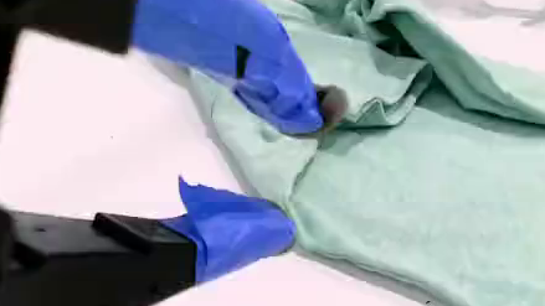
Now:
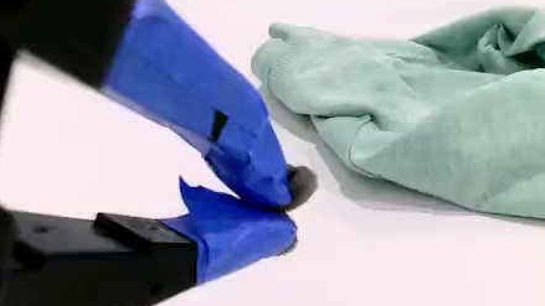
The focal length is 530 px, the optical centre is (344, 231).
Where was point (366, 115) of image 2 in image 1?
hidden
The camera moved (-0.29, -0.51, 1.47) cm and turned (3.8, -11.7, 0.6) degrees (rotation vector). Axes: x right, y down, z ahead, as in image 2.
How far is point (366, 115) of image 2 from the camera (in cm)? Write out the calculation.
Same point in image 1: hidden, so can't triangulate
Depth by eye ≈ 16.5 cm
